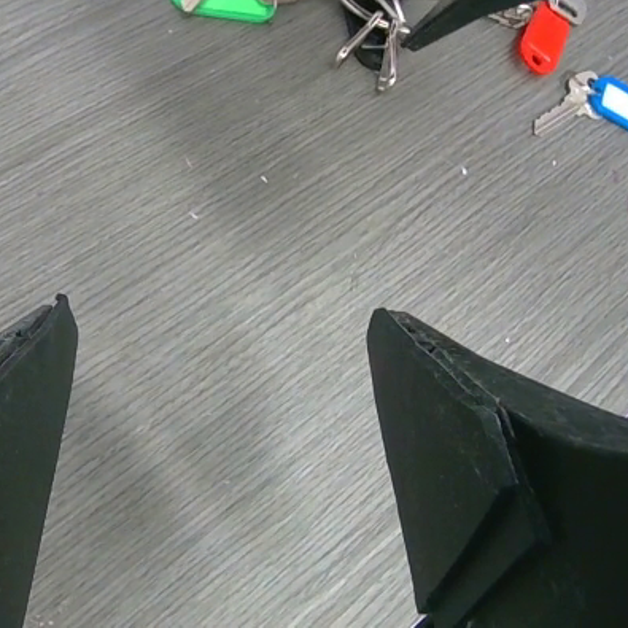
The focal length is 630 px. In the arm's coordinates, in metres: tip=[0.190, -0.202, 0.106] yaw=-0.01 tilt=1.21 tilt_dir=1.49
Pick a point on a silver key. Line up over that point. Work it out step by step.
Silver key: at (573, 107)
Going straight down, the gripper lands at: (181, 375)
Error right in the picture ~ 0.189 m
Error up in the picture ~ 0.134 m
Picture right, in the arm's axes = (cos(yaw), sin(yaw)) = (cos(-0.01), sin(-0.01)) = (1.000, -0.010)
Picture up, in the arm's axes = (-sin(yaw), cos(yaw)) = (0.010, 1.000)
Move = error right * picture right + error up * picture up = 0.189 * (1.000, -0.010) + 0.134 * (0.010, 1.000) = (0.190, 0.132) m
Target = tip + move = (0.190, -0.202) + (0.190, 0.132) = (0.380, -0.070) m
Length of the move = sqrt(0.190**2 + 0.132**2) = 0.231 m
Already lined up (within 0.02 m)? 0.231 >= 0.02, so no
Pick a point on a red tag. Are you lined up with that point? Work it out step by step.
Red tag: at (544, 38)
Going straight down, the gripper lands at: (181, 375)
Error right in the picture ~ 0.174 m
Error up in the picture ~ 0.168 m
Picture right, in the arm's axes = (cos(yaw), sin(yaw)) = (cos(-0.01), sin(-0.01)) = (1.000, -0.010)
Picture up, in the arm's axes = (-sin(yaw), cos(yaw)) = (0.010, 1.000)
Move = error right * picture right + error up * picture up = 0.174 * (1.000, -0.010) + 0.168 * (0.010, 1.000) = (0.176, 0.166) m
Target = tip + move = (0.190, -0.202) + (0.176, 0.166) = (0.366, -0.036) m
Length of the move = sqrt(0.176**2 + 0.166**2) = 0.242 m
Lined up (within 0.02 m)? 0.242 >= 0.02, so no
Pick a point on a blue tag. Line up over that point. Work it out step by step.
Blue tag: at (614, 99)
Going straight down, the gripper lands at: (181, 375)
Error right in the picture ~ 0.212 m
Error up in the picture ~ 0.140 m
Picture right, in the arm's axes = (cos(yaw), sin(yaw)) = (cos(-0.01), sin(-0.01)) = (1.000, -0.010)
Picture up, in the arm's axes = (-sin(yaw), cos(yaw)) = (0.010, 1.000)
Move = error right * picture right + error up * picture up = 0.212 * (1.000, -0.010) + 0.140 * (0.010, 1.000) = (0.213, 0.138) m
Target = tip + move = (0.190, -0.202) + (0.213, 0.138) = (0.403, -0.064) m
Length of the move = sqrt(0.213**2 + 0.138**2) = 0.254 m
Already lined up (within 0.02 m)? 0.254 >= 0.02, so no
